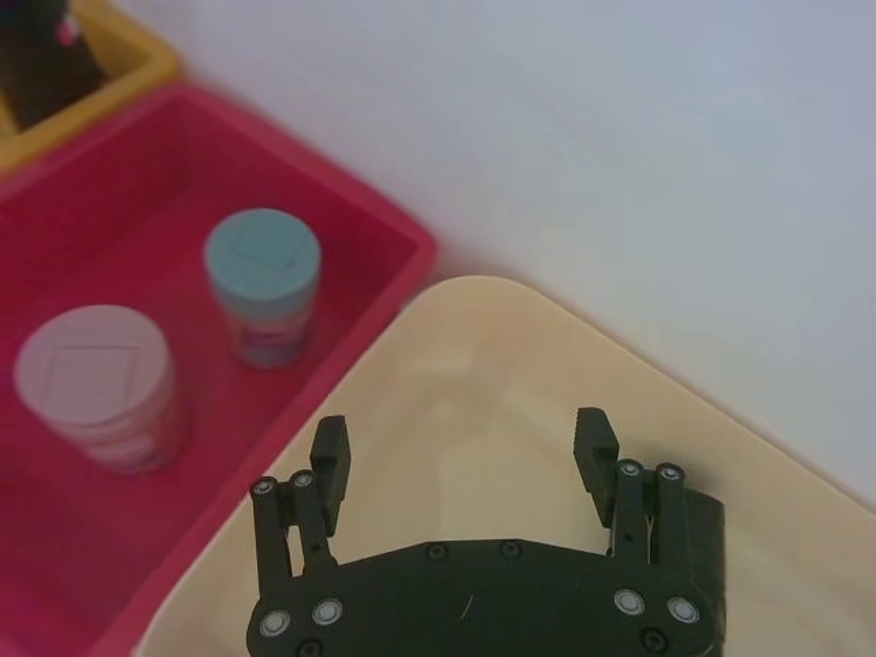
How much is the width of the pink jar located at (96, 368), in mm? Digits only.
50
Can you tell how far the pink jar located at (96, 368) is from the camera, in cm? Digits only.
19.8
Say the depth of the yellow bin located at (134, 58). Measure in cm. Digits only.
30.1
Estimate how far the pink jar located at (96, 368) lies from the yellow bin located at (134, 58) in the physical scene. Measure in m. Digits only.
0.202
